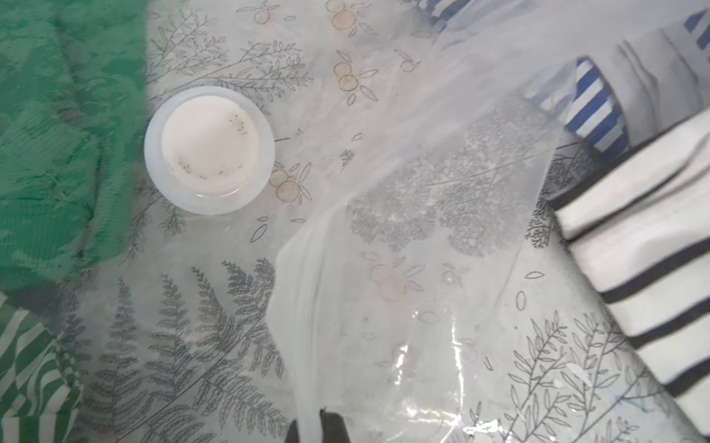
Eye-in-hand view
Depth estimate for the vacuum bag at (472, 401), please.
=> 157 millimetres.
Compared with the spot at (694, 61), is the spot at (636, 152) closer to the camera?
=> Yes.
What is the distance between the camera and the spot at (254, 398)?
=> 147 millimetres.
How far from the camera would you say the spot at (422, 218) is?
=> 172 millimetres.
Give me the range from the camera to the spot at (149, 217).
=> 159 millimetres.
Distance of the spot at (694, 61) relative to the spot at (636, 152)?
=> 75 millimetres.
